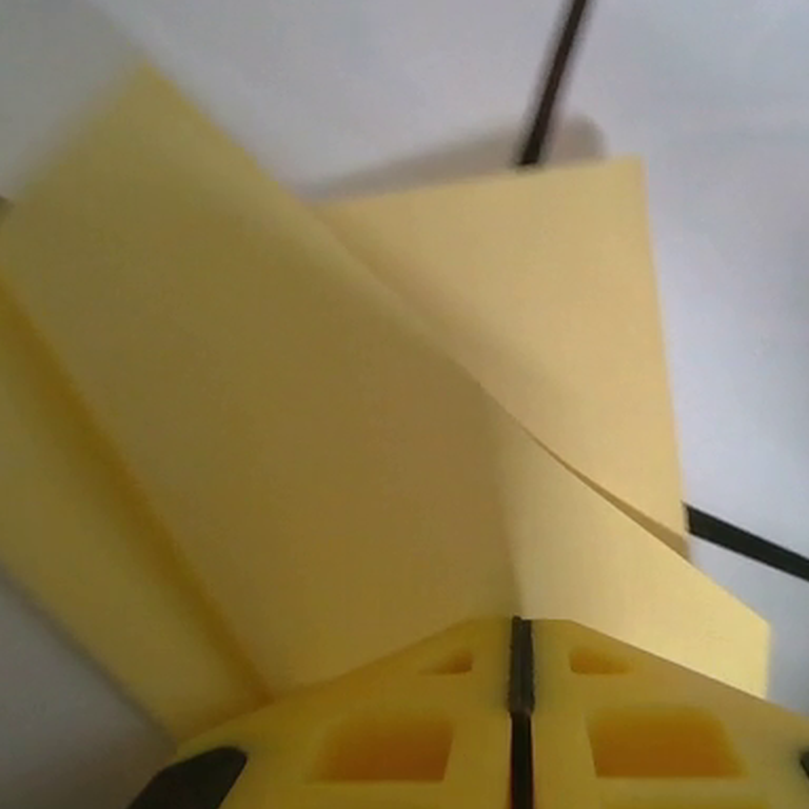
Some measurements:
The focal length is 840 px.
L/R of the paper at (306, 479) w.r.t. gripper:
left
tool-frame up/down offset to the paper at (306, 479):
2.6 cm up
